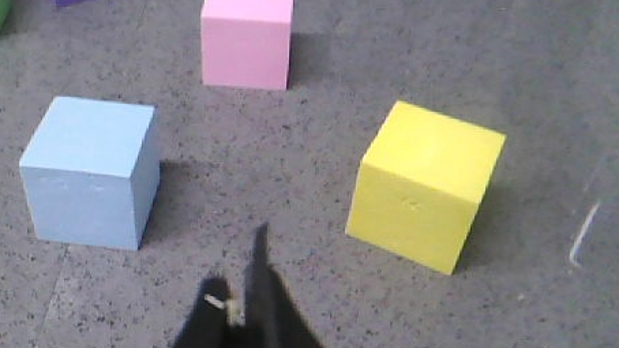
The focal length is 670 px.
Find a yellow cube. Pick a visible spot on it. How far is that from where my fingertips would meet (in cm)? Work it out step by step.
Where the fingertips would meet: at (247, 327), depth ≈ 11.7 cm
Yellow cube: at (427, 165), depth ≈ 35.0 cm
Forward = object depth − fingertip depth = 35.0 − 11.7 = 23.3 cm
Right of the fingertips ≈ 9.9 cm
Down from the fingertips ≈ -2.0 cm
Total distance = √(forward² + right² + down²) = √(23.3² + 9.9² + (-2.0)²) = 25.4 cm
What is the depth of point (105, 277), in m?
0.366
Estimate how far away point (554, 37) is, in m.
0.552
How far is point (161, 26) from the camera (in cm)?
55.4
